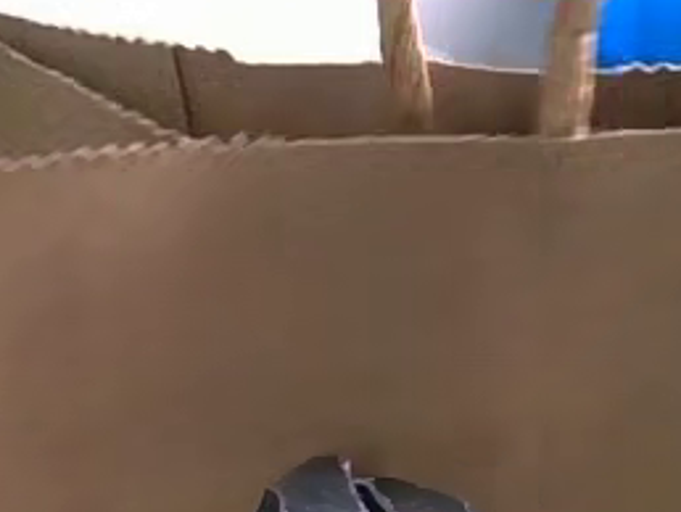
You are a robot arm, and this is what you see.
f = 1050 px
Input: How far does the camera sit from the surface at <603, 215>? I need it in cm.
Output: ~9.2 cm
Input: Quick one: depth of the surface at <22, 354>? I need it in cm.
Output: ~9.4 cm
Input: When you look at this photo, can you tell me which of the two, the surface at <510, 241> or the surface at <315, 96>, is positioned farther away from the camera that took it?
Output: the surface at <315, 96>
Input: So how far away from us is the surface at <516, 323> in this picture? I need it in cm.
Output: ~9.5 cm
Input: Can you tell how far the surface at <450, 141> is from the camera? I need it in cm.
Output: ~9.0 cm
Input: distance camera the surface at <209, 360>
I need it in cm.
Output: ~9.6 cm
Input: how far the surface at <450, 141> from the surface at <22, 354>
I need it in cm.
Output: ~4.3 cm
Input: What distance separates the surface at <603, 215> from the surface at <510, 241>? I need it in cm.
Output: ~0.8 cm
